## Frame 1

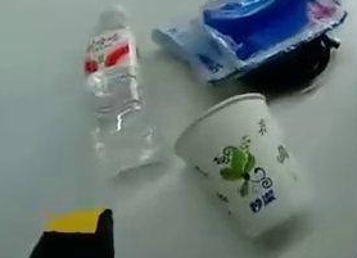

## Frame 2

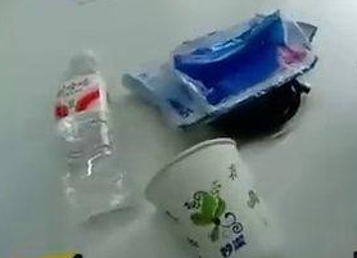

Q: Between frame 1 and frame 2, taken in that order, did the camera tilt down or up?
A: up
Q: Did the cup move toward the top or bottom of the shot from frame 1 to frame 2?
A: bottom
